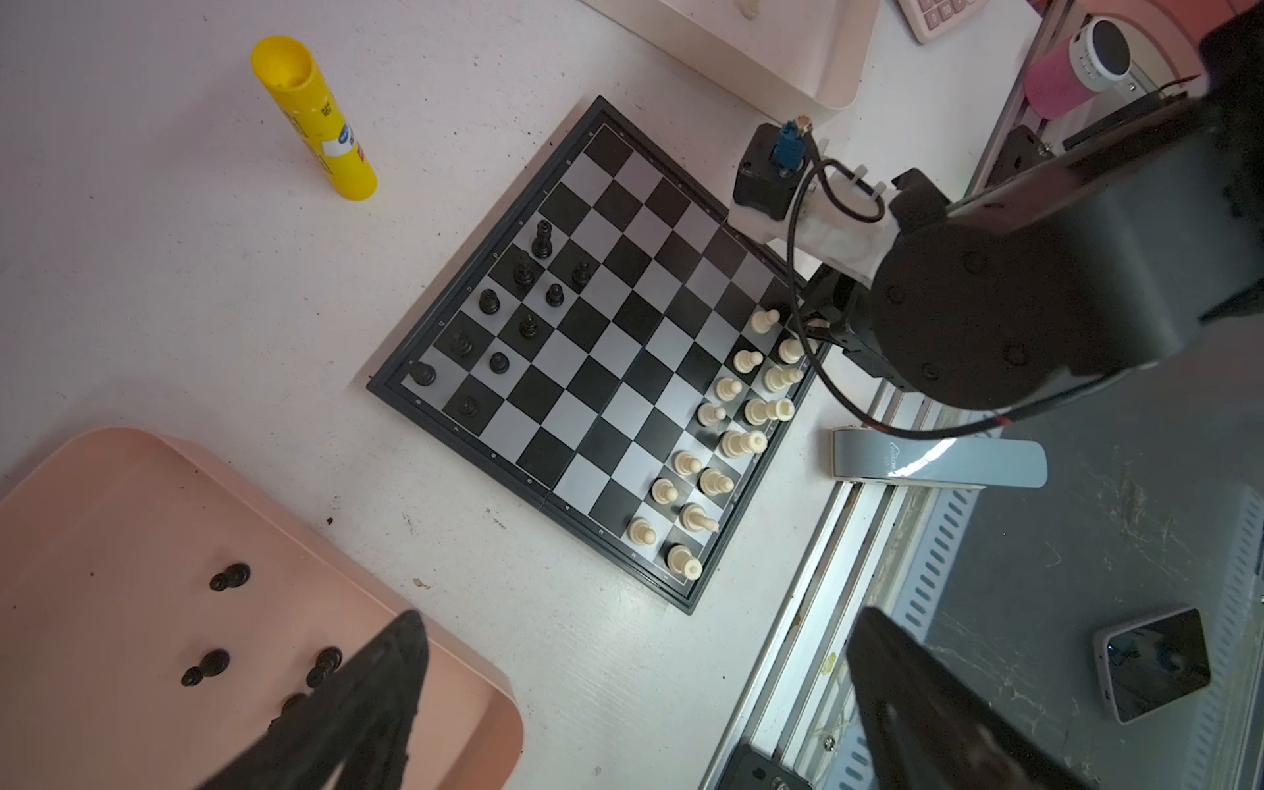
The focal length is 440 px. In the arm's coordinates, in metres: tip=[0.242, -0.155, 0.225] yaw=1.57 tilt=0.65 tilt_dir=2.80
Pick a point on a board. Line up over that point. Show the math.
Board: pixel (577, 426)
Spot straight below the gripper: (556, 519)
Gap right in the image ≈ 0.012 m
Gap up in the image ≈ 0.056 m
Image right, in the arm's axes = (cos(yaw), sin(yaw)) = (cos(1.57), sin(1.57)) = (0.001, 1.000)
Image up, in the arm's axes = (-sin(yaw), cos(yaw)) = (-1.000, 0.001)
Move = gap right × image right + gap up × image up = 0.012 × (0.001, 1.000) + 0.056 × (-1.000, 0.001) = (-0.056, 0.012) m
New position = tip + move = (0.242, -0.155) + (-0.056, 0.012) = (0.186, -0.143) m
Length of the move = √((-0.056)² + 0.012²) = 0.057 m
Already lined up (within 0.02 m)? 0.057 ≥ 0.02, so no
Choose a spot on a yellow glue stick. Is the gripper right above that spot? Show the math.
Yellow glue stick: pixel (287, 70)
Spot straight below the gripper: (556, 519)
Gap right in the image ≈ -0.134 m
Gap up in the image ≈ 0.205 m
Image right, in the arm's axes = (cos(yaw), sin(yaw)) = (cos(1.57), sin(1.57)) = (0.001, 1.000)
Image up, in the arm's axes = (-sin(yaw), cos(yaw)) = (-1.000, 0.001)
Move = gap right × image right + gap up × image up = -0.134 × (0.001, 1.000) + 0.205 × (-1.000, 0.001) = (-0.205, -0.134) m
New position = tip + move = (0.242, -0.155) + (-0.205, -0.134) = (0.037, -0.289) m
Length of the move = √((-0.205)² + (-0.134)²) = 0.245 m
Lined up (within 0.02 m)? 0.245 ≥ 0.02, so no
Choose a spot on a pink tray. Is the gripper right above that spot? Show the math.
Pink tray: pixel (129, 517)
Spot straight below the gripper: (556, 519)
Gap right in the image ≈ -0.231 m
Gap up in the image ≈ 0.009 m
Image right, in the arm's axes = (cos(yaw), sin(yaw)) = (cos(1.57), sin(1.57)) = (0.001, 1.000)
Image up, in the arm's axes = (-sin(yaw), cos(yaw)) = (-1.000, 0.001)
Move = gap right × image right + gap up × image up = -0.231 × (0.001, 1.000) + 0.009 × (-1.000, 0.001) = (-0.009, -0.231) m
New position = tip + move = (0.242, -0.155) + (-0.009, -0.231) = (0.233, -0.386) m
Length of the move = √((-0.009)² + (-0.231)²) = 0.231 m
Lined up (within 0.02 m)? 0.231 ≥ 0.02, so no
